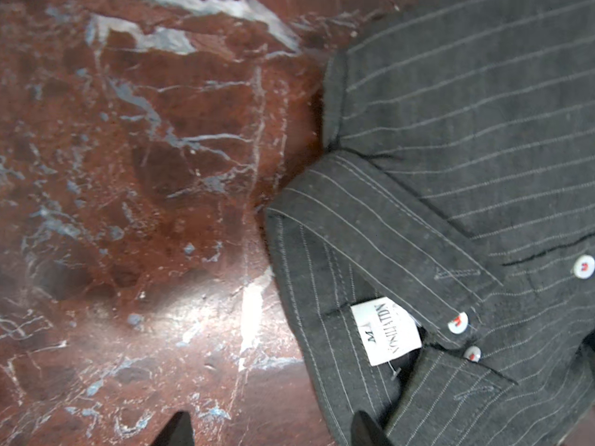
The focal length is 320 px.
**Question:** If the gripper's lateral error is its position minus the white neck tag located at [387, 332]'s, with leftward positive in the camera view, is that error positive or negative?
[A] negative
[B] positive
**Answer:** B

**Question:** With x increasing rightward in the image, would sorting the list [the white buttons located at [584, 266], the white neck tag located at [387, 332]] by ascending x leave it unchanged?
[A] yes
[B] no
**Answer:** B

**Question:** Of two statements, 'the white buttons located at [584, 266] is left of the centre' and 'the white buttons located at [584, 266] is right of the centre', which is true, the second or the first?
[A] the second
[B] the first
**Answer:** A

